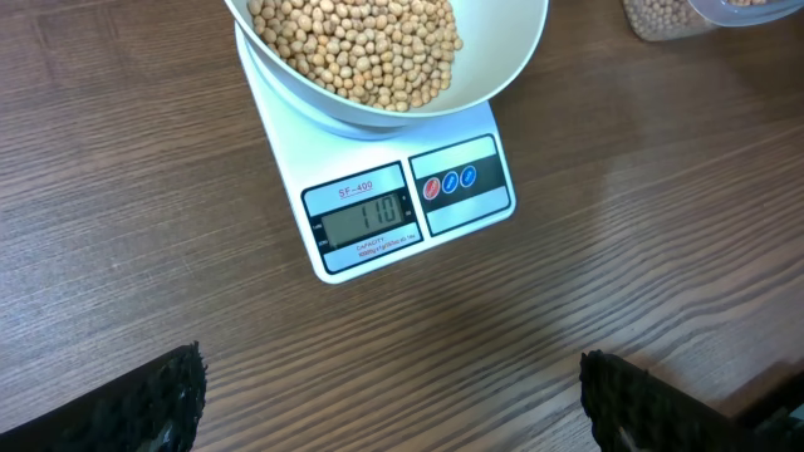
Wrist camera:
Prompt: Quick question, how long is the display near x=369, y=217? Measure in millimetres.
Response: Approx. 50 mm.

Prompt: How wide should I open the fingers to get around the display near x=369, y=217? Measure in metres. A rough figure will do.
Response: Approx. 0.02 m.

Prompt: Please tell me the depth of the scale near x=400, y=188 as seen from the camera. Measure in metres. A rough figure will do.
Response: Approx. 0.27 m.

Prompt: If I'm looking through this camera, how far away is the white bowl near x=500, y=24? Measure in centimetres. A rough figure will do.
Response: Approx. 23 cm.

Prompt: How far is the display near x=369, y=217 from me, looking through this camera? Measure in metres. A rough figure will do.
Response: Approx. 0.26 m.

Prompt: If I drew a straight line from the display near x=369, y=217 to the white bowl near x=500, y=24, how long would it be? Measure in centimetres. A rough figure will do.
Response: Approx. 14 cm.

